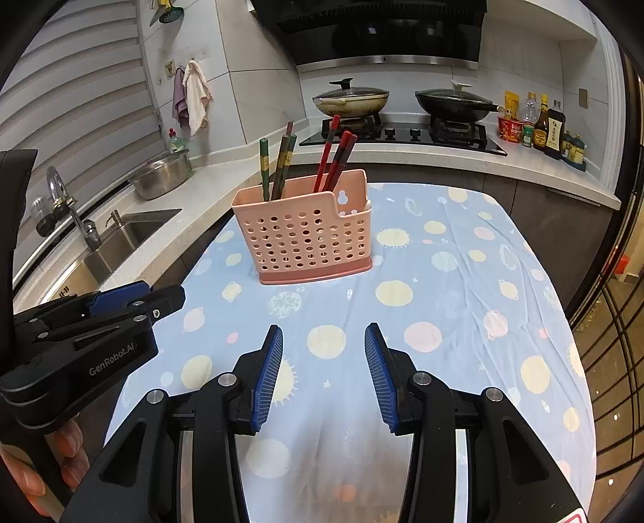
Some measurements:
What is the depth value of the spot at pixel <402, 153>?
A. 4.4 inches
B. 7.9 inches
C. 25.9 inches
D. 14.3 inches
C

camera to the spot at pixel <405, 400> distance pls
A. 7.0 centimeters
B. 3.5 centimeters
A

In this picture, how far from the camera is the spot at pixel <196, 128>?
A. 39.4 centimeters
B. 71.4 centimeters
B

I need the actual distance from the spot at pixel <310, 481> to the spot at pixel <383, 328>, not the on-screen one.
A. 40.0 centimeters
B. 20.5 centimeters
B

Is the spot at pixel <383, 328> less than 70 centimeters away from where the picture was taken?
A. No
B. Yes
B

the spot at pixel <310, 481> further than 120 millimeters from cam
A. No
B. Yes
B

